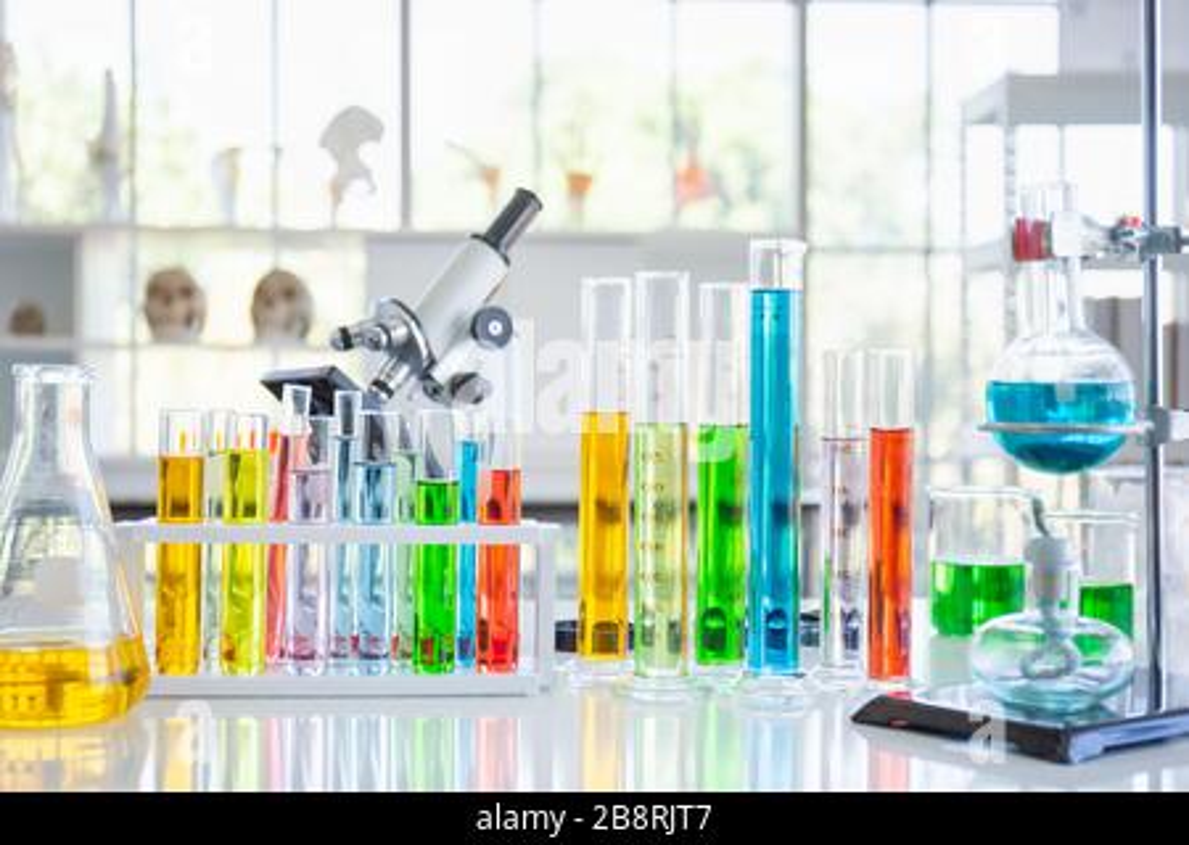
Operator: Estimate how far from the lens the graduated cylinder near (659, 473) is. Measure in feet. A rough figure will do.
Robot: Approximately 5 ft
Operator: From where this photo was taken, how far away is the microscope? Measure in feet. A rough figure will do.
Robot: Approximately 6 ft
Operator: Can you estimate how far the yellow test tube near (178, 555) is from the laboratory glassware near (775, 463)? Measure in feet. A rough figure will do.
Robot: Approximately 1 ft
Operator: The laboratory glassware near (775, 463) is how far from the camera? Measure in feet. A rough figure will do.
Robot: Approximately 5 ft
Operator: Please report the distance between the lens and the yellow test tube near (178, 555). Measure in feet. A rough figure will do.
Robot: Approximately 5 ft
